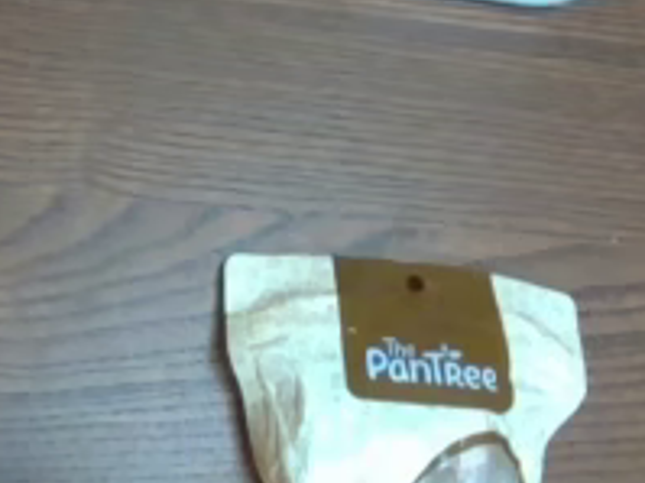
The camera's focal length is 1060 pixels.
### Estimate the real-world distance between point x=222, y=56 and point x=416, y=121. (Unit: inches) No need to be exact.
3

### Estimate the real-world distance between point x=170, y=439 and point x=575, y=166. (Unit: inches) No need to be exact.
8

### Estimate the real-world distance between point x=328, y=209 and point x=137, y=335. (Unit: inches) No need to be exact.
4

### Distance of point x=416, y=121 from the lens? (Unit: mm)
472

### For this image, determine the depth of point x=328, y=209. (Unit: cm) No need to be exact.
45

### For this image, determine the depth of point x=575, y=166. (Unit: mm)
491

